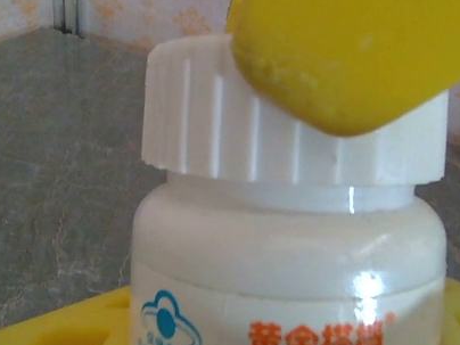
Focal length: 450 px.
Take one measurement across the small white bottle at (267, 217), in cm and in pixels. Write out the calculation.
Actual size: about 4.3 cm
Endpoints: (135, 215), (438, 220)
Size in the image = sqrt((438 - 135)^2 + (220 - 215)^2) = 303 px
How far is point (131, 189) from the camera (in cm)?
37.3
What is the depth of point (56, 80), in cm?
51.1
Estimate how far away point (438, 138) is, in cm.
6.3
